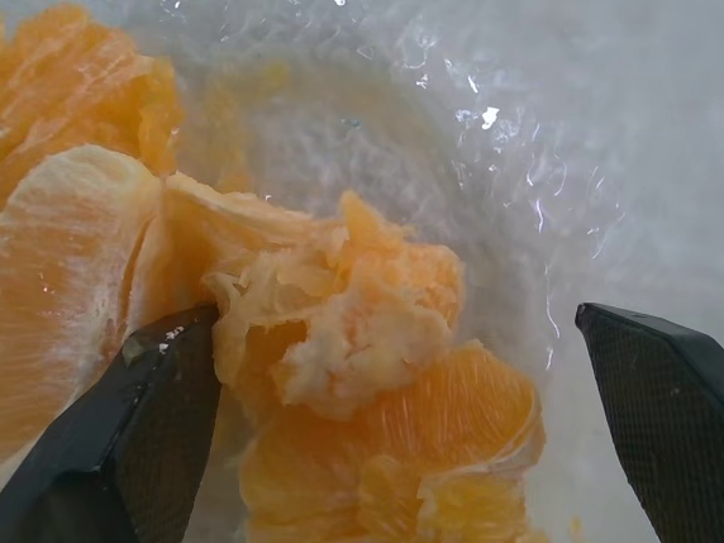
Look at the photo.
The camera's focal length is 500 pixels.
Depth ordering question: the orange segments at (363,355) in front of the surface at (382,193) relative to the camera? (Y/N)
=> Y
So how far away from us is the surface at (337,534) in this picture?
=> The surface at (337,534) appears at a camera distance of 8.3cm.
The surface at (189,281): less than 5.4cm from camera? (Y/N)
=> N
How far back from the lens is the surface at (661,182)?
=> The depth of the surface at (661,182) is 13.3cm.
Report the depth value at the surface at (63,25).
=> The estimated depth of the surface at (63,25) from the camera is 9.5cm.
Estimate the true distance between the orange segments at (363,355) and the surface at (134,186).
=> The vector from the orange segments at (363,355) to the surface at (134,186) has a length of 4.9cm.
